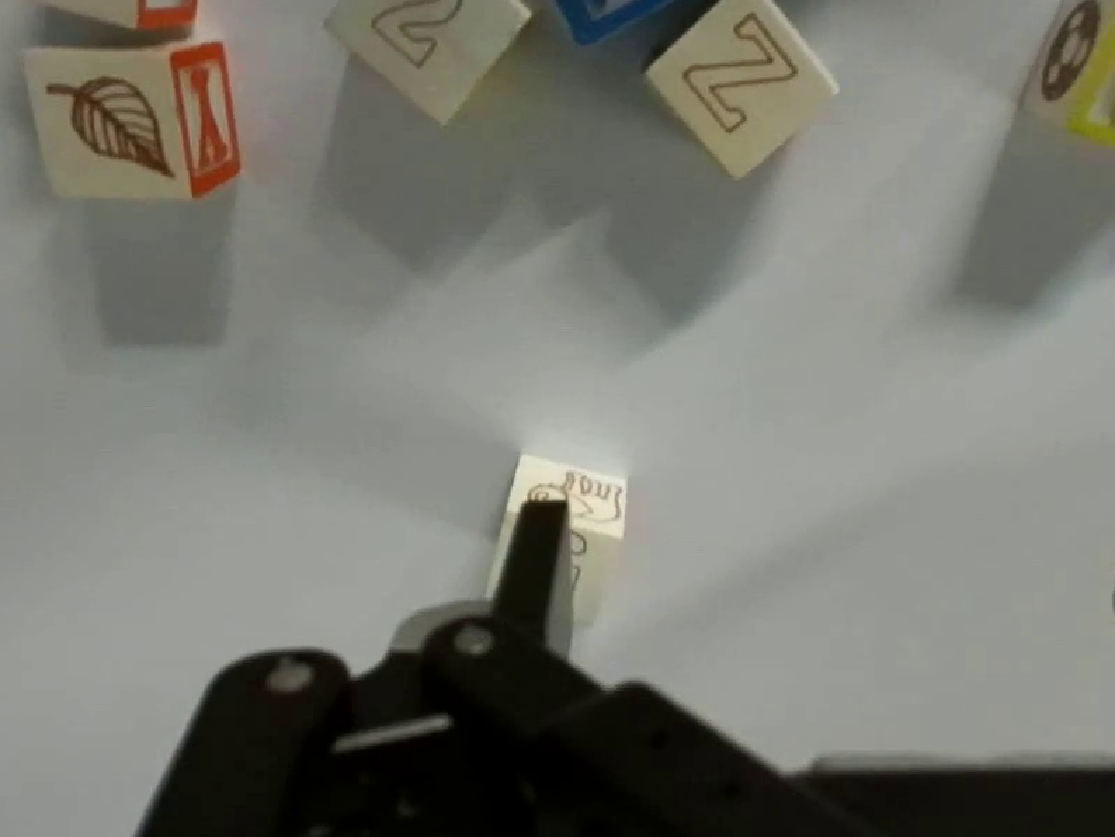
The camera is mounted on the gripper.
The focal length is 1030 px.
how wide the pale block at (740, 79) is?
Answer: 2.8 centimeters
